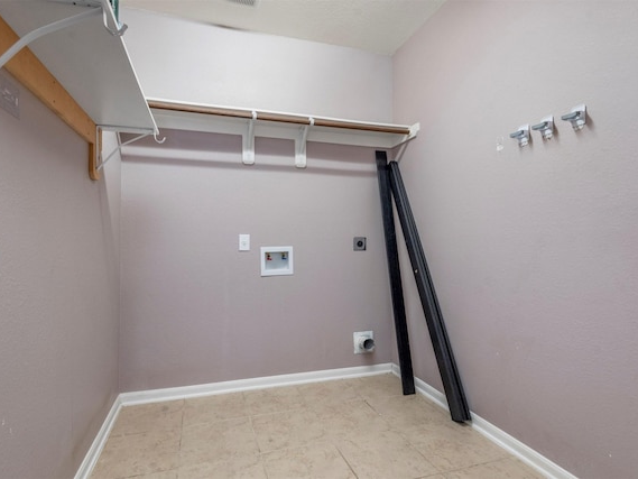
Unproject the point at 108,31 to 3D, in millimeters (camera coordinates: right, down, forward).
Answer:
(-564, -554, 813)

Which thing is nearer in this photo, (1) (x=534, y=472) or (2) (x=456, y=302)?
(1) (x=534, y=472)

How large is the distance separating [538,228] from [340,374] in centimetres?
168

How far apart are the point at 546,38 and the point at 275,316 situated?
2152mm

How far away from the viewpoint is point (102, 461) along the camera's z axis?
1.45m

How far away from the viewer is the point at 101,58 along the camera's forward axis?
955mm

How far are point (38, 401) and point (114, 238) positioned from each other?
1060mm

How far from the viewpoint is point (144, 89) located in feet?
6.63

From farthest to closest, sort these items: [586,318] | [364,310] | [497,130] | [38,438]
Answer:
[364,310] > [497,130] > [586,318] > [38,438]

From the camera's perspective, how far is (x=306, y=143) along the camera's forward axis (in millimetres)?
2365

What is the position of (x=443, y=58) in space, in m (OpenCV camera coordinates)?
(0.80, -1.16, 2.05)

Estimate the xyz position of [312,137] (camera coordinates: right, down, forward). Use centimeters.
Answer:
(-6, -77, 235)

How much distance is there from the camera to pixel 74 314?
128 cm

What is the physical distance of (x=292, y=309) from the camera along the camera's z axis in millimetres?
2322

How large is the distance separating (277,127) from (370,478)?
2.10 meters

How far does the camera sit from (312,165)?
2388 millimetres

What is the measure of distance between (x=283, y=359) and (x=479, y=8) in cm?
251

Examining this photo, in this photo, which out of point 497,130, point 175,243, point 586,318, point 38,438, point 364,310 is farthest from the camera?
point 364,310

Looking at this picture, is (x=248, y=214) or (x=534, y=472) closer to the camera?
(x=534, y=472)

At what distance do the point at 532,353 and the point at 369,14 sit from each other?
7.35ft

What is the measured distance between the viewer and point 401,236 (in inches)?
96.0

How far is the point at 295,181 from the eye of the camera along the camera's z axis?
7.68ft

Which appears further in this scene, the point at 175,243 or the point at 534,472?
the point at 175,243
